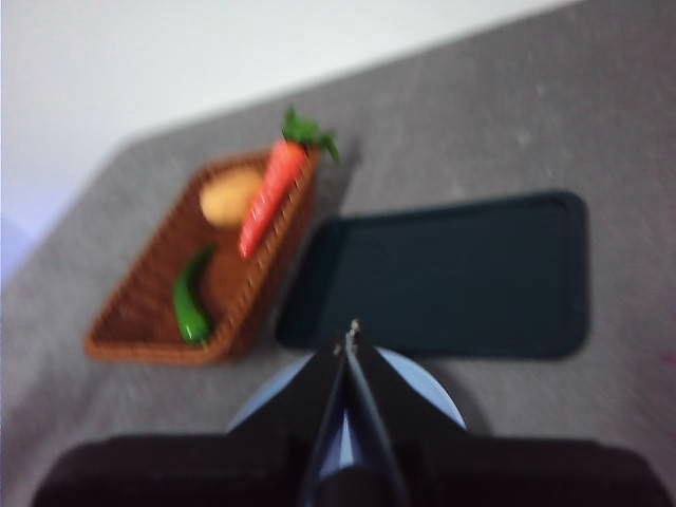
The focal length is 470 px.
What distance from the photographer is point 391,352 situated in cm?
37.8

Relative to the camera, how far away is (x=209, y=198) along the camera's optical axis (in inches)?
21.21

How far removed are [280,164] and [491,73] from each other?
280 millimetres

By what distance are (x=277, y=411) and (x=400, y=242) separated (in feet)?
1.232

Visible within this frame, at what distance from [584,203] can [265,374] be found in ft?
1.022

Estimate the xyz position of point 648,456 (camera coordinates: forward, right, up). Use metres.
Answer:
(0.271, 0.171, -0.117)

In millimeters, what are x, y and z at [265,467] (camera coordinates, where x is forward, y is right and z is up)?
(53, -9, -24)

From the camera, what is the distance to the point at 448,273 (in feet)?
1.337

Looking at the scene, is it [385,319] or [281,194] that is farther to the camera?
[281,194]

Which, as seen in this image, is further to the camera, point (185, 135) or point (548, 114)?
point (185, 135)

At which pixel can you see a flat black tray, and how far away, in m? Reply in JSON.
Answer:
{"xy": [449, 275], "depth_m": 0.406}

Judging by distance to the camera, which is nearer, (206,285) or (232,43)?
(206,285)

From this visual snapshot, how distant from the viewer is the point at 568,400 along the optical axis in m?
0.308

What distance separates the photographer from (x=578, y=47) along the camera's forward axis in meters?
0.532

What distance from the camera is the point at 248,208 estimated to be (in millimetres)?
531

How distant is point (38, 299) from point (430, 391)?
644 mm

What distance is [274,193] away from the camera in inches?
19.88

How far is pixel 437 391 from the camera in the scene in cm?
33.3
